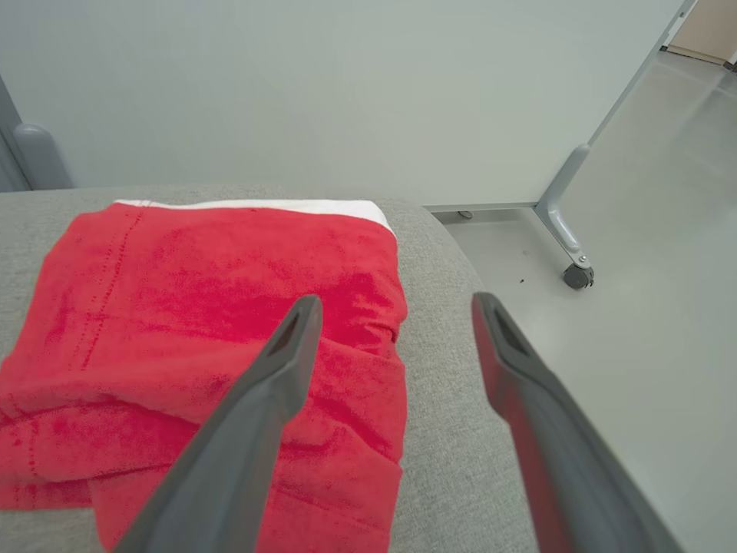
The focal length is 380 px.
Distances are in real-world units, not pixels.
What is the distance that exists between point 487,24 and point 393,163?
0.251 meters

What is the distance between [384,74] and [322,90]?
0.090m

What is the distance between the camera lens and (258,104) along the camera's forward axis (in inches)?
20.78

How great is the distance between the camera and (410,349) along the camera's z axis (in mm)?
226

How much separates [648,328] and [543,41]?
2.003ft

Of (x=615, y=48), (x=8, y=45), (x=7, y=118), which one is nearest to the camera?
(x=8, y=45)

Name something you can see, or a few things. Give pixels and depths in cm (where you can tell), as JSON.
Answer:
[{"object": "floor", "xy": [695, 346], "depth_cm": 77.0}, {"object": "garment", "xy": [196, 306]}]

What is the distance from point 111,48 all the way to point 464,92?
1.561 feet

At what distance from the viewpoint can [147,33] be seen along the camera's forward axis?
42.7 cm

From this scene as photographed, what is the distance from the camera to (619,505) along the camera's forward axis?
5.5 cm

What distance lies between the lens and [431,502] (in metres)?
0.175

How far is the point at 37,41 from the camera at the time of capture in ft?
1.328

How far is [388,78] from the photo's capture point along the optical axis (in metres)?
0.543

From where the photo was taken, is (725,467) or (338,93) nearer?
(338,93)

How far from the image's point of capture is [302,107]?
549 millimetres

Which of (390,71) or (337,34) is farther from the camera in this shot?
(390,71)

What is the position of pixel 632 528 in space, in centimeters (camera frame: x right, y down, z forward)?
(3.8, 3.6, 5.2)

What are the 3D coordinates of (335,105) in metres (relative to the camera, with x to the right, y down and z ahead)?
(-0.047, -0.251, 0.557)
